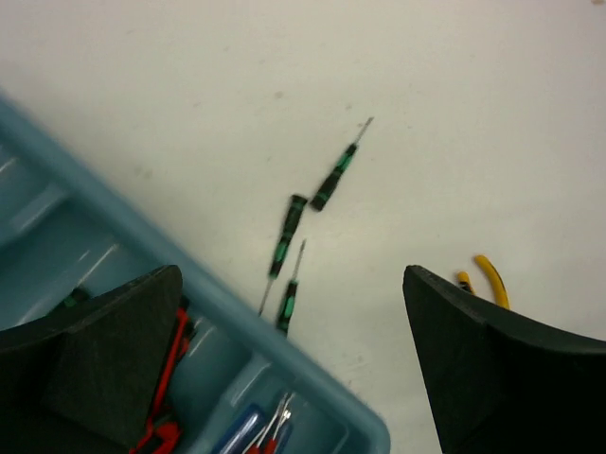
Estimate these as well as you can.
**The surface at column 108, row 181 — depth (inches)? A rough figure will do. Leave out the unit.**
15

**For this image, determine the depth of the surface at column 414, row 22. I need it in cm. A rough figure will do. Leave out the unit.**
50

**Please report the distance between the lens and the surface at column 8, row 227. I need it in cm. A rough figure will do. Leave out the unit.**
30

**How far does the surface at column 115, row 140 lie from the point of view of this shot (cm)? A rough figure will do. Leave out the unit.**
38

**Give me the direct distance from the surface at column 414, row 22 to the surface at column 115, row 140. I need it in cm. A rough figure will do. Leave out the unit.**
41

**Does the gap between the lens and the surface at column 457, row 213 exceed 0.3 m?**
Yes

